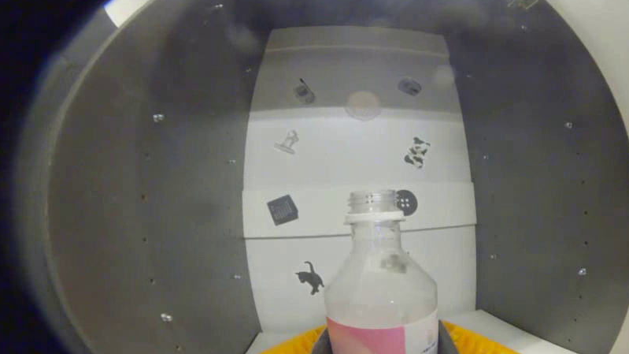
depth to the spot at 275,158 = 40.0 cm
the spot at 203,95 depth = 24.7 cm
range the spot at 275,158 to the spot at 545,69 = 40.2 cm
